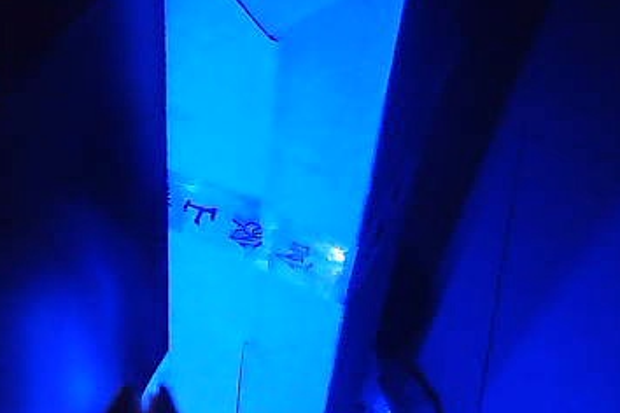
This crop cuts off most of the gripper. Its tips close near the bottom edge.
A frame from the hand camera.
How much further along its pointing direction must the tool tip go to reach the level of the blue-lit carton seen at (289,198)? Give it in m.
It's 0.269m.
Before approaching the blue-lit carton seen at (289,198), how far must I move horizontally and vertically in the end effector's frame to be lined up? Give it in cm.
Go 4.1cm to the right and 18.8cm down.
